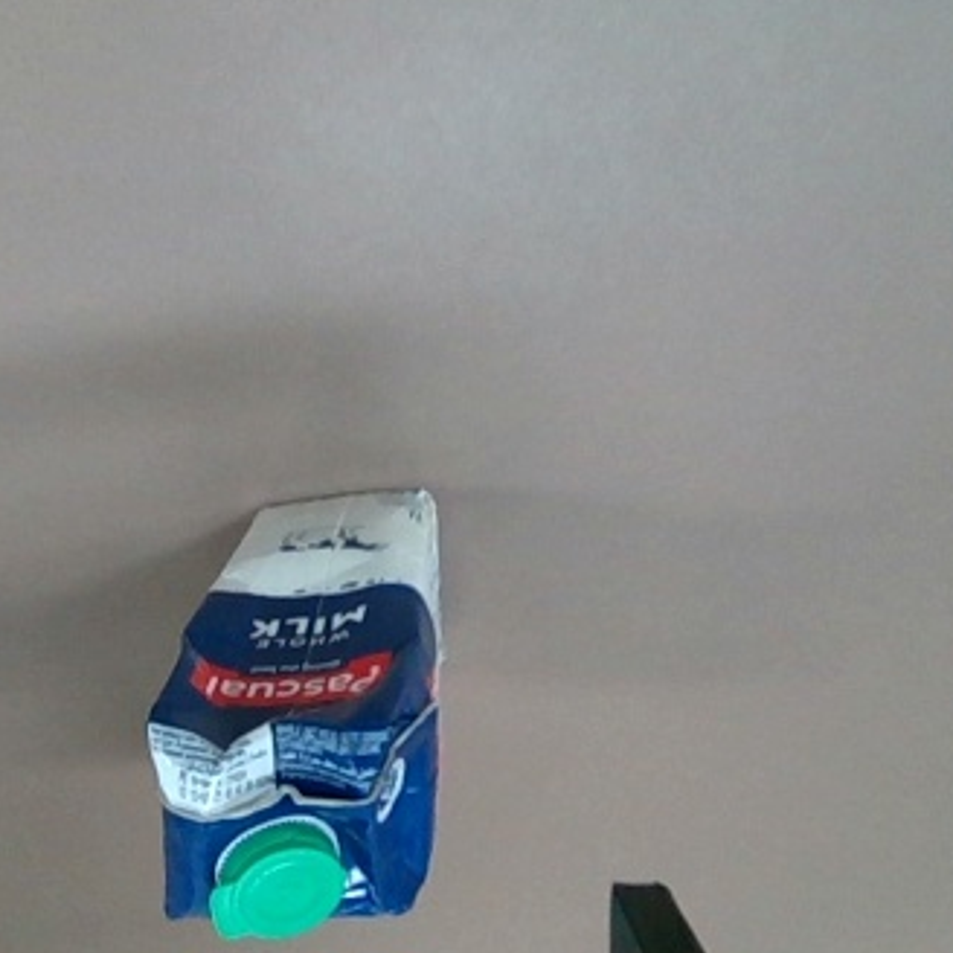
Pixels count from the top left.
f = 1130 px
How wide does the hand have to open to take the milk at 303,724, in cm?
8

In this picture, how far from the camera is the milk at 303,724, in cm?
28

